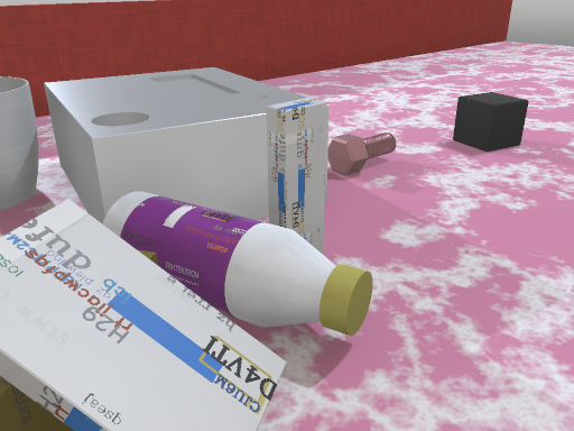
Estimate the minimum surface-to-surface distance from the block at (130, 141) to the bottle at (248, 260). roughly 1.5cm
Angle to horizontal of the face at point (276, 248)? roughly 30°
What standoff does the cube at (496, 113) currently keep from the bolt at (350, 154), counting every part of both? roughly 9.5cm
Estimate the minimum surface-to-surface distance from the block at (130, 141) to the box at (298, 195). roughly 6.6cm
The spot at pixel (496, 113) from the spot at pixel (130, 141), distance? roughly 35.6cm
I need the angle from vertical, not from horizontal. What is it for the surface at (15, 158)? roughly 8°
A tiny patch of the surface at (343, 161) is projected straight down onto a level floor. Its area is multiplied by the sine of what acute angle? roughly 1°
